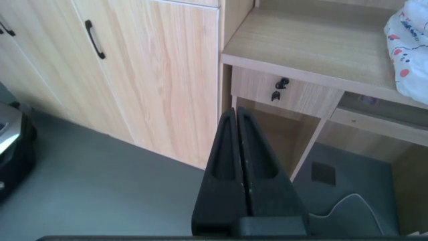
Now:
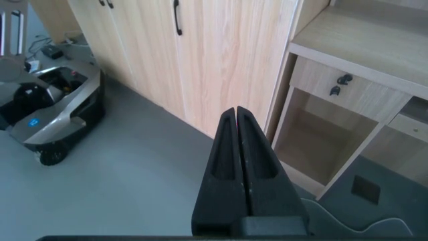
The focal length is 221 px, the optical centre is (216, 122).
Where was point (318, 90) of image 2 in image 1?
[260, 96]
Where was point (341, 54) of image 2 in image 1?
[273, 59]
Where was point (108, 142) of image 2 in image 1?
[49, 189]
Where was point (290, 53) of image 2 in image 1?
[224, 64]
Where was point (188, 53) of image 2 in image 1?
[118, 76]
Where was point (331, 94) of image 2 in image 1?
[272, 99]
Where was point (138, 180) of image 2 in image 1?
[93, 224]
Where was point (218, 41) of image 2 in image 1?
[146, 60]
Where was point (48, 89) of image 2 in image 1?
out of view
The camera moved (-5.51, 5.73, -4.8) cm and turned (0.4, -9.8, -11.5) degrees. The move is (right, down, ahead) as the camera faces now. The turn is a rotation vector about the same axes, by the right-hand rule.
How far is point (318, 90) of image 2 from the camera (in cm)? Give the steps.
In image 1: (260, 96)
Lens distortion: small
Without the rotation = (260, 96) rotated by (-0.4, 9.8, 11.5) degrees = (305, 110)
Disparity in y = 110 − 90 = 20 px
Pixels from centre = 110 − 122 = -12 px
Depth = (focal length × move down − pixels from centre × move ahead) / disparity = (221 × 5.73 − (-12) × (-4.8)) / 20 = (1266.33 − 57.6) / 20 = 1208.73 / 20 = 60.4 cm
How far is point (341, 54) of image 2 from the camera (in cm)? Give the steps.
In image 1: (273, 59)
Lens distortion: small
Without the rotation = (273, 59) rotated by (-0.4, 9.8, 11.5) degrees = (328, 74)
Disparity in y = 74 − 54 = 20 px
Pixels from centre = 74 − 122 = -48 px
Depth = (focal length × move down − pixels from centre × move ahead) / disparity = (221 × 5.73 − (-48) × (-4.8)) / 20 = (1266.33 − 230.4) / 20 = 1035.93 / 20 = 51.8 cm
